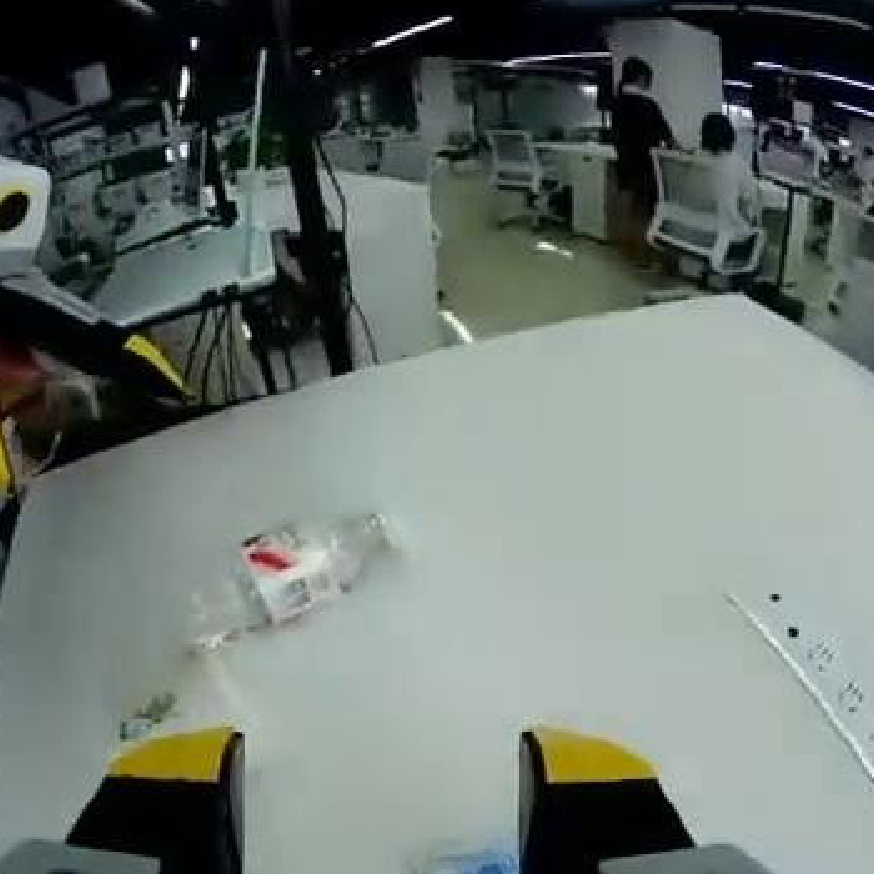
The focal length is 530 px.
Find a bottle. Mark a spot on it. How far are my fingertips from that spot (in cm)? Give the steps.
Where the fingertips would meet: at (413, 712), depth ≈ 12.8 cm
Bottle: at (300, 565), depth ≈ 33.5 cm
Forward = object depth - fingertip depth = 33.5 - 12.8 = 20.7 cm
Right of the fingertips ≈ -5.5 cm
Down from the fingertips ≈ -1.1 cm
Straight-line distance = sqrt(forward^2 + right^2 + down^2) = sqrt(20.7^2 + (-5.5)^2 + (-1.1)^2) = 21.4 cm
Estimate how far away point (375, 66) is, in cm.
384.8
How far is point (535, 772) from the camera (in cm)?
8.5
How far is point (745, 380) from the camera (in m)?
0.538
